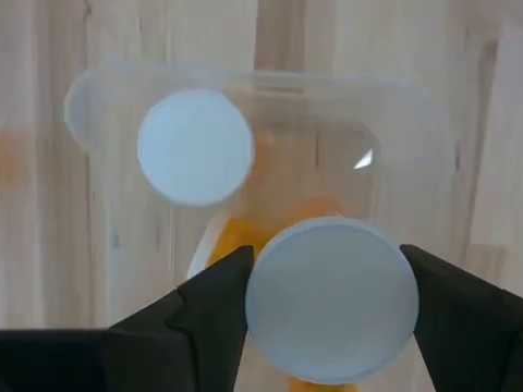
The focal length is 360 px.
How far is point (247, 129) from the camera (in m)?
0.136
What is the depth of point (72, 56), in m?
0.204
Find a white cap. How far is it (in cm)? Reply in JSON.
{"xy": [196, 137], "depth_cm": 13.7}
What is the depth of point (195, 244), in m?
0.217
